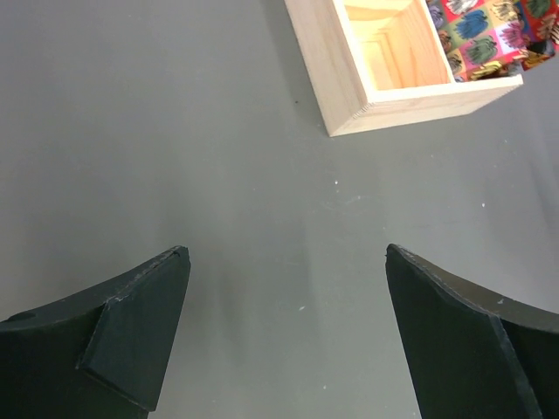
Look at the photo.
The side offset from the fingertips to the wooden tray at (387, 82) works out to 8 cm to the right.
Looking down the gripper's axis, the fingertips are behind the wooden tray by 19 cm.
